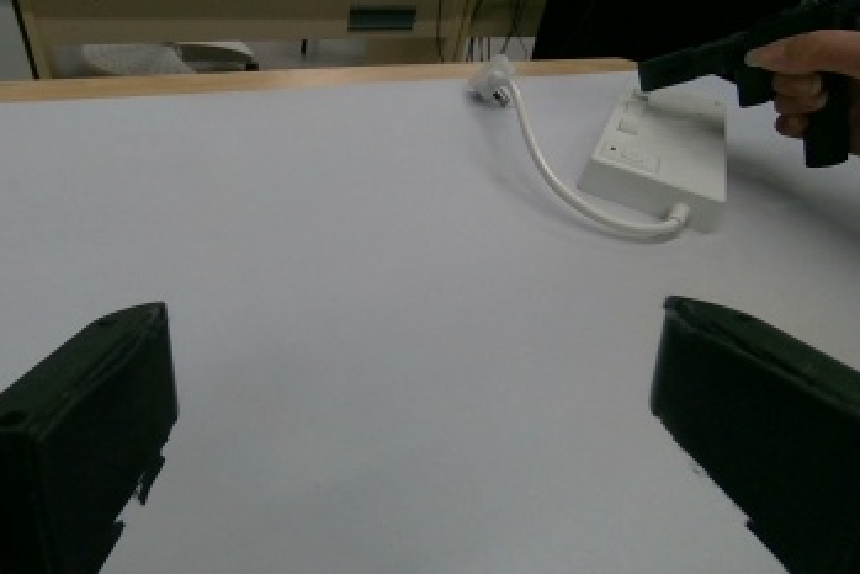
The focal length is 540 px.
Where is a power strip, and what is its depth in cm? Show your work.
Pixel: (656, 166)
Endpoints: (605, 132), (724, 170)
Span in pixels = √((724 - 605)² + (170 - 132)²) = 125 px
Actual span ≈ 8.3 cm
Distance from the camera = focal length · actual span / span in pixels = 540 · 8.3 / 125 = 35.9 cm
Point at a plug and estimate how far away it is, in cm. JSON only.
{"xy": [489, 82], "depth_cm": 45.3}
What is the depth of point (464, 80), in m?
0.51
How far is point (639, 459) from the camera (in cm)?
20.5
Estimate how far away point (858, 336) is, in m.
0.28
